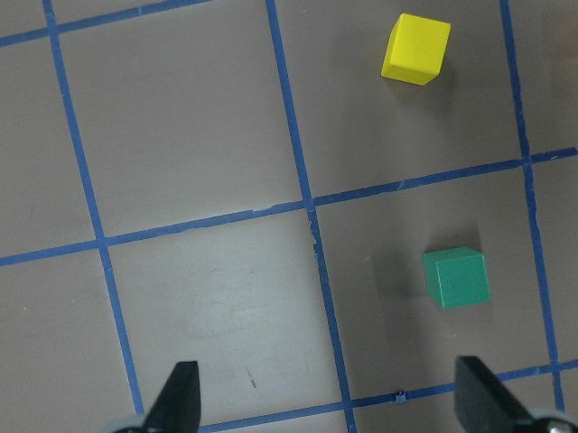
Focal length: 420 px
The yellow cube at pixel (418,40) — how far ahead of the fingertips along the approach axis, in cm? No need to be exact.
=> Approximately 26 centimetres.
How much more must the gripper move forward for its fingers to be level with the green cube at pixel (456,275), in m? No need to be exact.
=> 0.26 metres or so.
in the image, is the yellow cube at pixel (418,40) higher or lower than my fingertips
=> The yellow cube at pixel (418,40) is higher in the image.
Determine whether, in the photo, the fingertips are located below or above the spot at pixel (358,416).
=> In the photo, the fingertips are above the spot at pixel (358,416).
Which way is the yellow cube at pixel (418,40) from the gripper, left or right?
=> It's right for the yellow cube at pixel (418,40).
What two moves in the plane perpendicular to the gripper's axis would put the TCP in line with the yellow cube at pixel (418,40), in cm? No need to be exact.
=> Move the gripper 11 centimetres to the right and 20 centimetres up.
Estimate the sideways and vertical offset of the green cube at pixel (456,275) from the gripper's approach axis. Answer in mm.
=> The sideways and vertical offset from the gripper's axis to the green cube at pixel (456,275) is 152 millimetres to the right and 30 millimetres down.
